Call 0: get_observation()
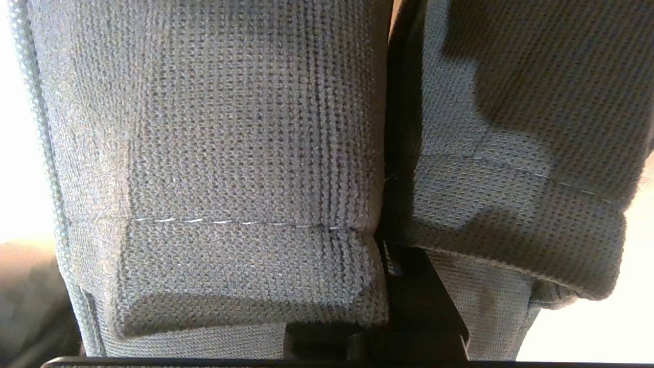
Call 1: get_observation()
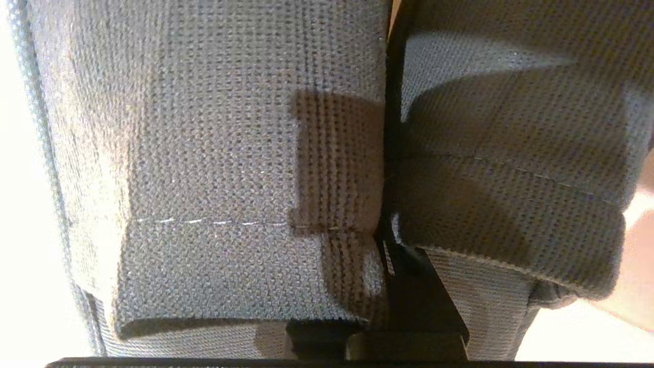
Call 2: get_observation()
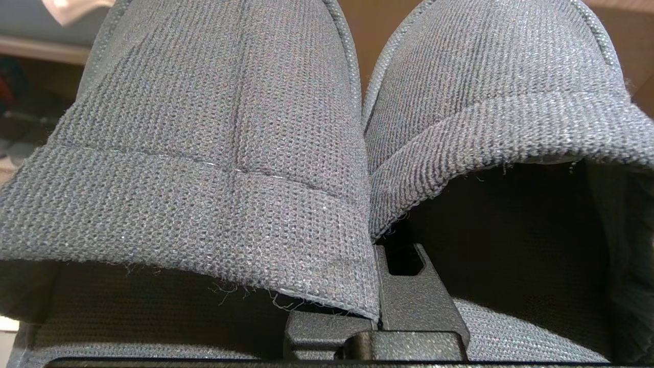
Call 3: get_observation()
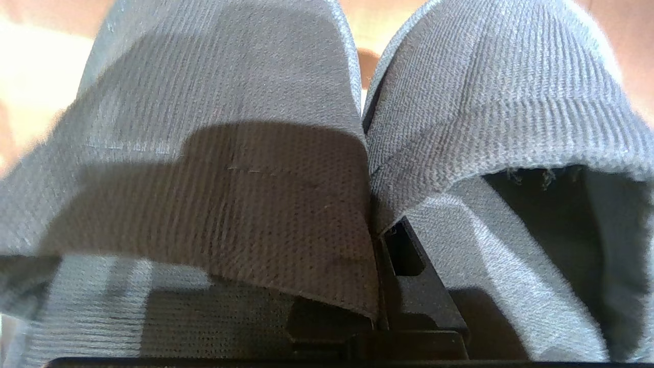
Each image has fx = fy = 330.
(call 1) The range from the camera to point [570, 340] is 25.0 centimetres.
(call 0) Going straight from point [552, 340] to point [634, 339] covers 6.7 centimetres.
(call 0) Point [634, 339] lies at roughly 30.6 centimetres from the camera.
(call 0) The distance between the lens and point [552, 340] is 32.6 centimetres.
